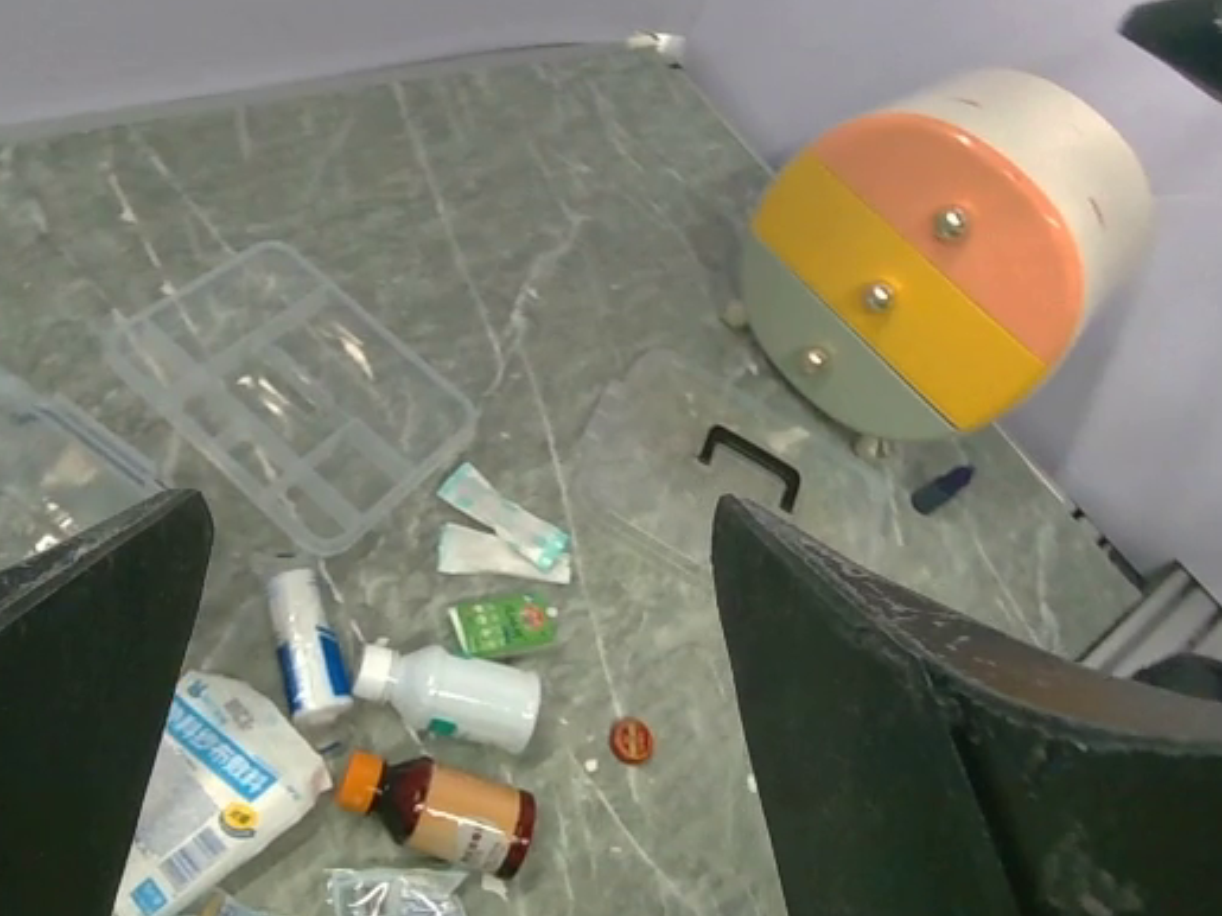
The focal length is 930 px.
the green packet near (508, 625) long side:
6.2 centimetres.
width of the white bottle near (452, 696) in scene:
4.1 centimetres.
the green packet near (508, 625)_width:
3.5 centimetres.
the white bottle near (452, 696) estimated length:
10.0 centimetres.
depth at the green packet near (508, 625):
55.3 centimetres.
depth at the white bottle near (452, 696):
49.7 centimetres.
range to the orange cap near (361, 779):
46.6 centimetres.
